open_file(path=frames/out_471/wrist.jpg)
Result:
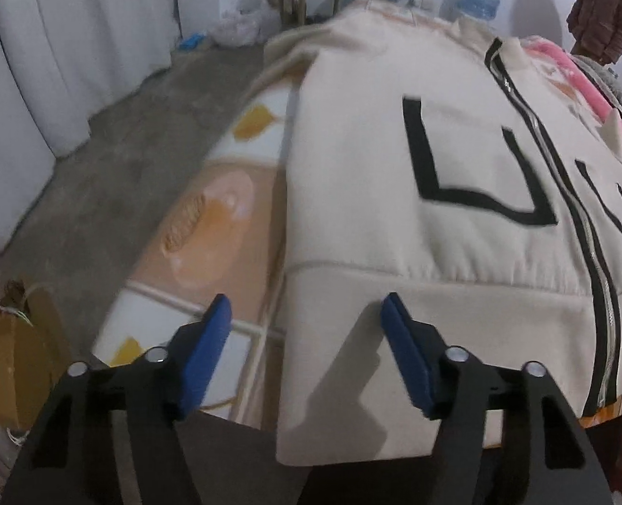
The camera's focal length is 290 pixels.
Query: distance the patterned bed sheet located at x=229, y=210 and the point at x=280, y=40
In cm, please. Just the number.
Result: 25
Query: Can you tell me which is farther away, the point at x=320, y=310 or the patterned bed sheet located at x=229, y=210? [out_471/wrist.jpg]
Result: patterned bed sheet located at x=229, y=210
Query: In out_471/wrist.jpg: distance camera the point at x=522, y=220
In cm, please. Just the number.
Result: 17
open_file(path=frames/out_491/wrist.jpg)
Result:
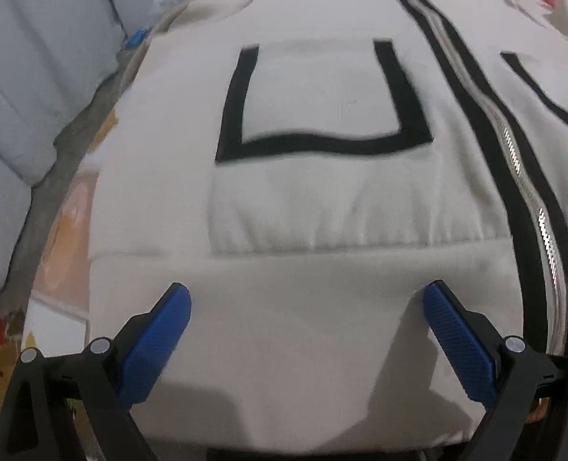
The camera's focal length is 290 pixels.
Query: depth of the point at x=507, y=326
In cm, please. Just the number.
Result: 10
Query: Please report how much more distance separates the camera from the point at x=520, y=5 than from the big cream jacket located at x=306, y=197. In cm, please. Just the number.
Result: 8
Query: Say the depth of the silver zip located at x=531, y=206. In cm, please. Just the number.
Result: 12
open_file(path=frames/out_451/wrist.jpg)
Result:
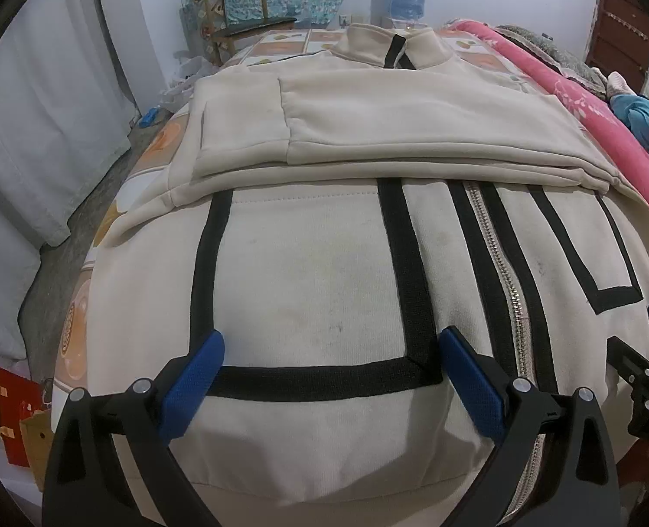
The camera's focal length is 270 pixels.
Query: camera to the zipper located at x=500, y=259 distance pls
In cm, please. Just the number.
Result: 13
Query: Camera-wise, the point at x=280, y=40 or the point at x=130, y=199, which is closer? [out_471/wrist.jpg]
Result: point at x=280, y=40
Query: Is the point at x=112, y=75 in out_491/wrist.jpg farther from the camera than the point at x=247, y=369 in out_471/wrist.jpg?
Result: yes
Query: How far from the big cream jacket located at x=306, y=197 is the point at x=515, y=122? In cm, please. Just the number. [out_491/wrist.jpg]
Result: 16
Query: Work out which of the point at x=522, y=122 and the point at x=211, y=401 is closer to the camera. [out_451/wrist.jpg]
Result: point at x=211, y=401
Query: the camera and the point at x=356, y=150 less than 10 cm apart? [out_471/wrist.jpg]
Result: no
